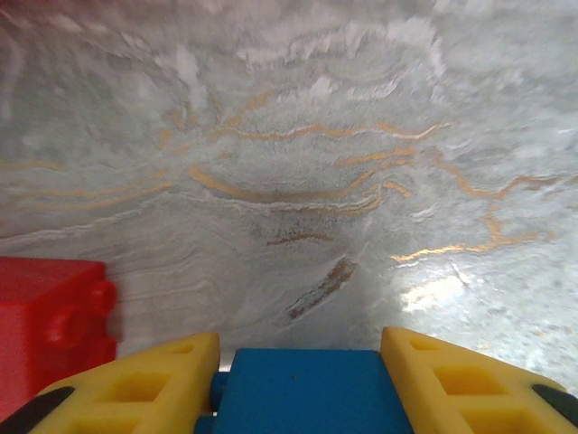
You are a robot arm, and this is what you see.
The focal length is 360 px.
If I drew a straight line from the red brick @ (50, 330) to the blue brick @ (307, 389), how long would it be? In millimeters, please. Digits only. 57
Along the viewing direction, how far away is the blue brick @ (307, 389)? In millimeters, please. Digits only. 81
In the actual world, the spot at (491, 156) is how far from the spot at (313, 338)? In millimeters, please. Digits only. 73
